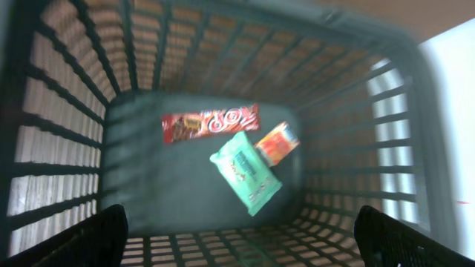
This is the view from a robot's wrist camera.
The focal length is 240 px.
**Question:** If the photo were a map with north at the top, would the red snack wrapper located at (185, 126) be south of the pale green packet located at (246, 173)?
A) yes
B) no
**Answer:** B)

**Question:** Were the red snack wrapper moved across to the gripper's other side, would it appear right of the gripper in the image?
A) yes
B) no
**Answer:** A)

